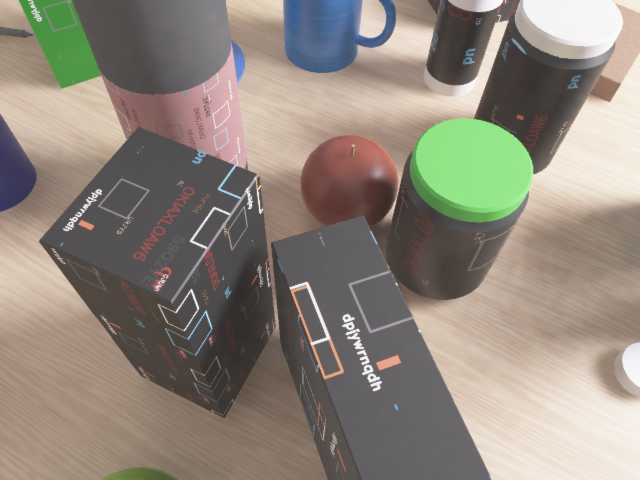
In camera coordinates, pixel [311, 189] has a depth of 442 mm.
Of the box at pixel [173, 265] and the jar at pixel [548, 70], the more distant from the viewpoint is the jar.
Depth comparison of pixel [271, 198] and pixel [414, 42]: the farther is pixel [414, 42].
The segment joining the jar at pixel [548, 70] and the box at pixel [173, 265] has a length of 313 mm.
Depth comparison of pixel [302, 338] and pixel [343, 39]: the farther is pixel [343, 39].
